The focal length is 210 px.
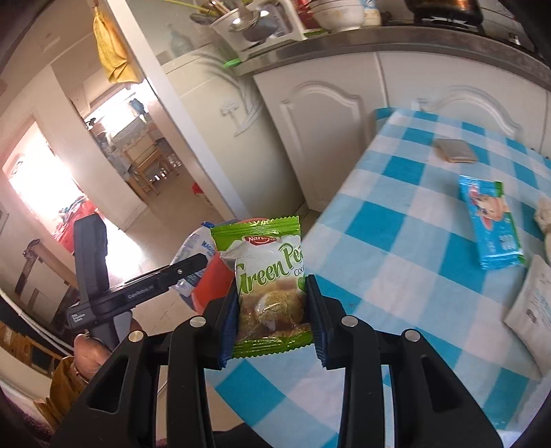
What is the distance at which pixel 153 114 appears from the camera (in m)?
0.58

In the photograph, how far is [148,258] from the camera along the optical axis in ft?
4.88

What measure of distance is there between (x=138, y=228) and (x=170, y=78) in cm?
192.0

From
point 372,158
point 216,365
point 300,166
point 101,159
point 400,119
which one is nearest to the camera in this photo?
point 216,365

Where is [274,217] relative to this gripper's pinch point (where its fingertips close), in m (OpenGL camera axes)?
(-0.014, 0.086, -0.831)

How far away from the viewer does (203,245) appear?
0.24 m

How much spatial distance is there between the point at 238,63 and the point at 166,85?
0.778 feet

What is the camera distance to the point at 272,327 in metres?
0.09

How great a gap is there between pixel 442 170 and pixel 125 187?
104.36 inches

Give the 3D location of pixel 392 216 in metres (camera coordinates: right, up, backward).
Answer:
(0.131, 0.014, -0.217)

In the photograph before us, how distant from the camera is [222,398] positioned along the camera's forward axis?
15.3cm

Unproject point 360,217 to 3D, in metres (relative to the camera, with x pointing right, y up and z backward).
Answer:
(0.097, 0.012, -0.234)

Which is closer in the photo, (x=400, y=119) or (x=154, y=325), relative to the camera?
(x=400, y=119)

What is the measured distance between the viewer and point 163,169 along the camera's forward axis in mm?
2394

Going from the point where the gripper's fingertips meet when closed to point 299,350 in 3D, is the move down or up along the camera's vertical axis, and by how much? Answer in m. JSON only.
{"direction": "down", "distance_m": 0.072}

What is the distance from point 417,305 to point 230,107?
2.442ft

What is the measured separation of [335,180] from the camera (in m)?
0.72

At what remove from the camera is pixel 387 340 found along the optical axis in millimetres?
66

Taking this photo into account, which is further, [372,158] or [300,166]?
[300,166]

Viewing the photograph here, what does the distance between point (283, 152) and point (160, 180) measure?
223.7 cm

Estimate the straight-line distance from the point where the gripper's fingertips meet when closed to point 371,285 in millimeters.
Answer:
103

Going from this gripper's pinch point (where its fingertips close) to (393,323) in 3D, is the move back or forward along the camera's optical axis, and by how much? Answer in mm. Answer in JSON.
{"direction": "forward", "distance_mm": 20}

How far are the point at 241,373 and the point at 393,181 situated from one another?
287 mm

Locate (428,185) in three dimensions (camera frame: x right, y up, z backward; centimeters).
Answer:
(19.8, 5.6, -22.1)

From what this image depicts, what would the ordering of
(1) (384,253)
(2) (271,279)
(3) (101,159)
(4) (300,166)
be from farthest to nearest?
(3) (101,159) → (4) (300,166) → (1) (384,253) → (2) (271,279)

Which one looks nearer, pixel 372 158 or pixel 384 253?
pixel 384 253

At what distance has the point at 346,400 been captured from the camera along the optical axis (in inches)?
1.63
